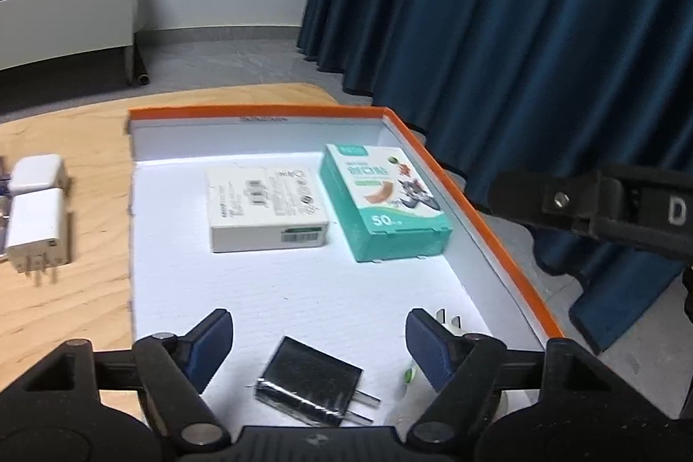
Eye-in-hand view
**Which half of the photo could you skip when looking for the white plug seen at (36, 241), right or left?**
right

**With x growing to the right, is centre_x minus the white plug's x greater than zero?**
yes

